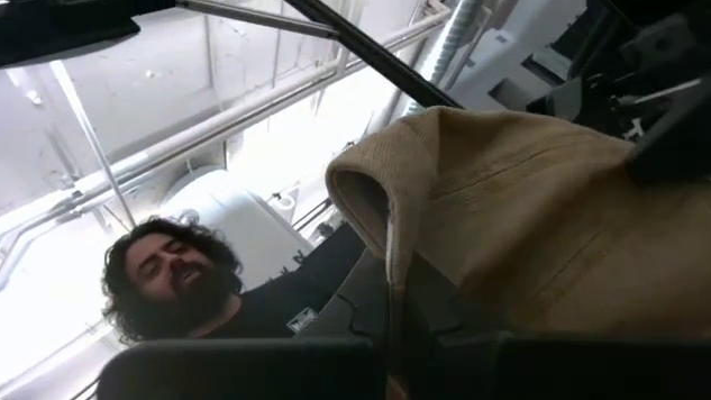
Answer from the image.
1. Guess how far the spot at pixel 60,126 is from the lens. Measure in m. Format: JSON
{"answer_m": 2.021}
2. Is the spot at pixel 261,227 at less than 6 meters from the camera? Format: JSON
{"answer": true}
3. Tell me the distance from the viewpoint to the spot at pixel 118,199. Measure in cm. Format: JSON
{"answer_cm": 228.7}
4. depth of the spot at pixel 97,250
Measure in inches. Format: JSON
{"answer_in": 105.5}
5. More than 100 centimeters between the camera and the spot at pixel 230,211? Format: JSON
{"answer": true}
